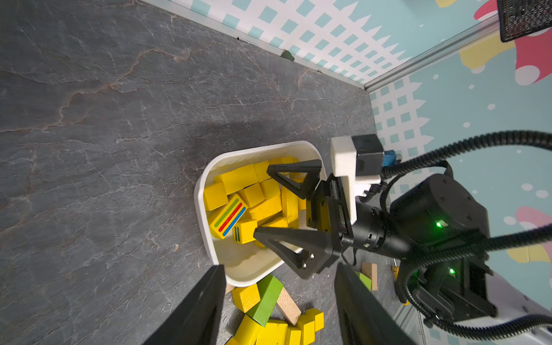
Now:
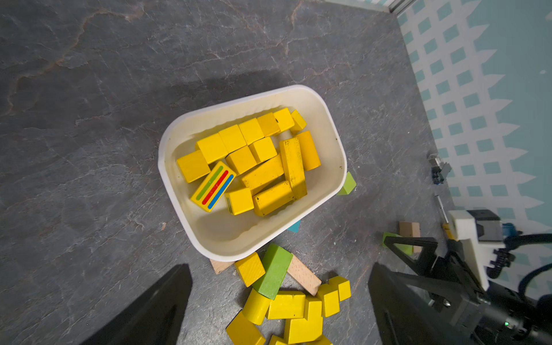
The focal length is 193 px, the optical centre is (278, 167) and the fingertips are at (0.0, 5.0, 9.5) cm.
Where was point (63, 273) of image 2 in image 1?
[75, 287]
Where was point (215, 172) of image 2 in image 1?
[232, 203]
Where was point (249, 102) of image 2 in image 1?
[269, 150]
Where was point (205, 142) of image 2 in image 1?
[227, 176]
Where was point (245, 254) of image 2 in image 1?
[253, 281]
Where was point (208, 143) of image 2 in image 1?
[229, 177]
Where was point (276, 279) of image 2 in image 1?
[268, 306]
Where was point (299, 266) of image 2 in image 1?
[285, 296]
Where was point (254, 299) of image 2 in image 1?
[247, 325]
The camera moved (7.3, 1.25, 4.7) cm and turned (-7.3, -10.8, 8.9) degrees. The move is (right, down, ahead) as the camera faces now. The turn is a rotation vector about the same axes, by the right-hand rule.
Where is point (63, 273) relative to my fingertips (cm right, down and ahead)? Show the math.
In image 1: (75, 287)
Lens distortion: small
Without the rotation = (75, 287) rotated by (7.3, 10.8, -8.9) degrees = (163, 262)
Disparity in x = 163 - 63 = 100 px
Pixels from centre = 163 - 278 = -115 px
Depth = (focal length · move right - pixels from centre · move ahead) / disparity = (193 · 7.3 - (-115) · 4.7) / 100 = (1408.9 - (-540.5)) / 100 = 1949.4 / 100 = 19.5 cm
Right of the camera ≈ -21.8 cm
Down from the camera ≈ 10.0 cm
Offset = (right, down, depth) - fingertips = (-21.8, 10.0, 19.5) - (0.0, 5.0, 9.5) = (-21.8, 5.0, 10.0) cm
Would closing now pinch that exact spot? no
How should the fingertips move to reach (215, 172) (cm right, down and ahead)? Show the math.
In image 1: (232, 203)
Lens distortion: small
Without the rotation = (232, 203) rotated by (7.3, 10.8, -8.9) degrees = (274, 181)
Disparity in x = 274 - 215 = 59 px
Pixels from centre = 274 - 278 = -4 px
Depth = (focal length · move right - pixels from centre · move ahead) / disparity = (193 · 7.3 - (-4) · 4.7) / 59 = (1408.9 - (-18.8)) / 59 = 1427.7 / 59 = 24.2 cm
Right of the camera = (x - centre x) · depth / focal length = (215 - 278) · 24.2 / 193 = -7.9 cm
Down from the camera = (y - centre y) · depth / focal length = (172 - 167) · 24.2 / 193 = 0.6 cm
Offset = (right, down, depth) - fingertips = (-7.9, 0.6, 24.2) - (0.0, 5.0, 9.5) = (-7.9, -4.4, 14.7) cm
Would closing now pinch that exact spot? no
